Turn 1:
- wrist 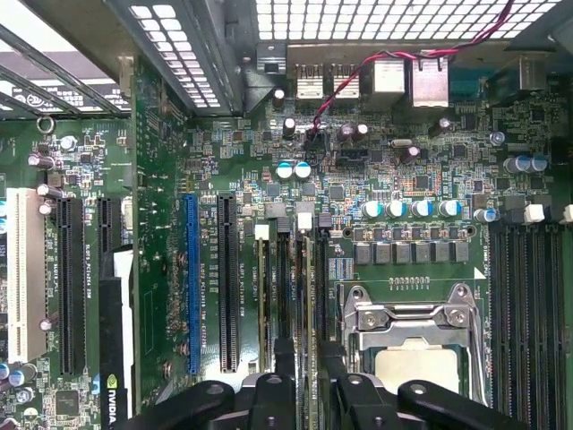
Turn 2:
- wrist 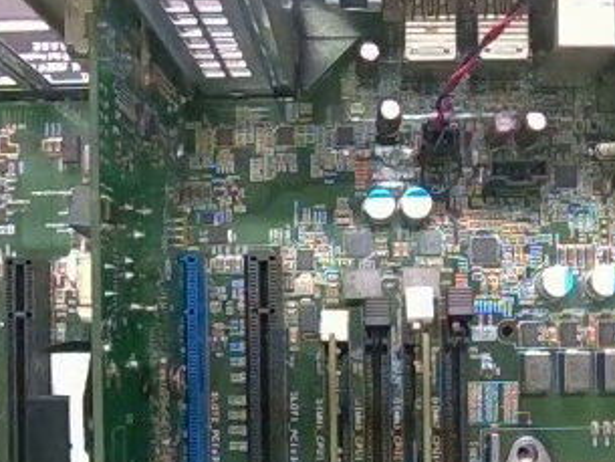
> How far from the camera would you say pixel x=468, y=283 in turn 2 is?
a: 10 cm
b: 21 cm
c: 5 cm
b
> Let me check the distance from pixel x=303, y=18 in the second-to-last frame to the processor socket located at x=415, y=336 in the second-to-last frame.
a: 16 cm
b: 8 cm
a
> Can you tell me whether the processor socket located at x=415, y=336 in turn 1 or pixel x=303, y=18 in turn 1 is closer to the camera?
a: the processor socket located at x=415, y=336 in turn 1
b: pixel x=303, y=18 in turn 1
b
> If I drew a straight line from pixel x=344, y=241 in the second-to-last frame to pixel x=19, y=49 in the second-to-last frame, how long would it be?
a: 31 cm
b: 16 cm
b
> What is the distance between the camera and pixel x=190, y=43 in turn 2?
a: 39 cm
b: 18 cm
b
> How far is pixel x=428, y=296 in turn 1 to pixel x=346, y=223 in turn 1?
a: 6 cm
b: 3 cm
a
